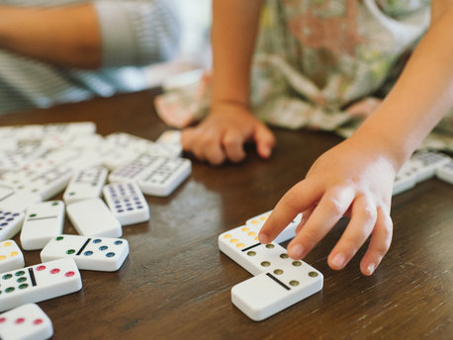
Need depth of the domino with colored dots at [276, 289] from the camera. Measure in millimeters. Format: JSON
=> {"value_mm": 363}
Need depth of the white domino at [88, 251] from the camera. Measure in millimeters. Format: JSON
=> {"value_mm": 396}
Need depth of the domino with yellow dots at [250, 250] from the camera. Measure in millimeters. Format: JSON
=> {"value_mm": 398}
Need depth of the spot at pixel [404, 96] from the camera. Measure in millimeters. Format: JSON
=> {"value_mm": 432}
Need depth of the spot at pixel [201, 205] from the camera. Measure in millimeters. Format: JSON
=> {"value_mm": 475}
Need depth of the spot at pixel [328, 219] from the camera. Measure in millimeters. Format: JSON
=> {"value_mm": 360}
